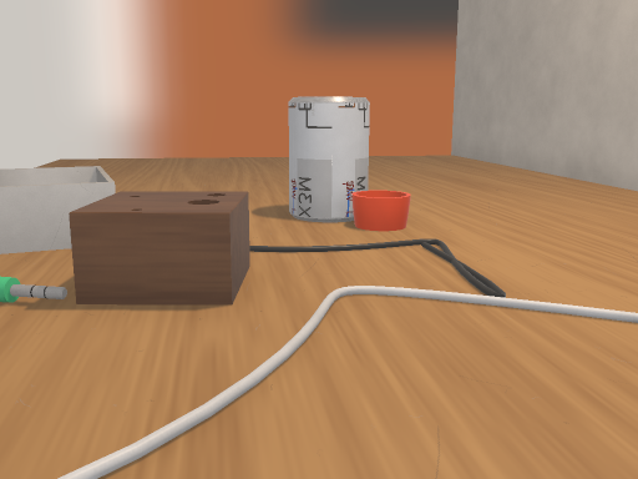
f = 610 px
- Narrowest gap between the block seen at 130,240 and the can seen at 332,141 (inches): 6.3 inches
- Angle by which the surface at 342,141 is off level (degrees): 90 deg
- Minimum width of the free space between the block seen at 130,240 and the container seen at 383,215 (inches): 5.7 inches
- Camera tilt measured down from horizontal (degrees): 12 deg
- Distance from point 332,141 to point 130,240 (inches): 10.2 inches
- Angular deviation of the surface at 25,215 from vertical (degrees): 0 deg
